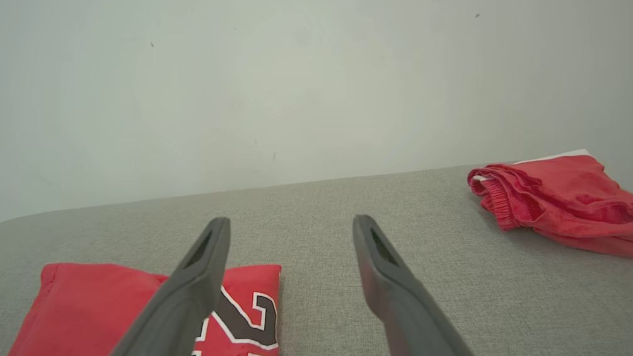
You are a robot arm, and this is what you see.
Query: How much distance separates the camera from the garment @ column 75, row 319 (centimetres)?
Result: ~20.2 centimetres
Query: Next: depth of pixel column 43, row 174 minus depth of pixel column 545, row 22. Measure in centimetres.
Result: ~14.8 centimetres
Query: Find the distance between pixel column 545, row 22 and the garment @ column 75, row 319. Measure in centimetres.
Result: ~75.8 centimetres
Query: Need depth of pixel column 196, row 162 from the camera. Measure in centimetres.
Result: ~68.3 centimetres
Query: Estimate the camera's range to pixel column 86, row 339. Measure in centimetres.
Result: ~19.2 centimetres
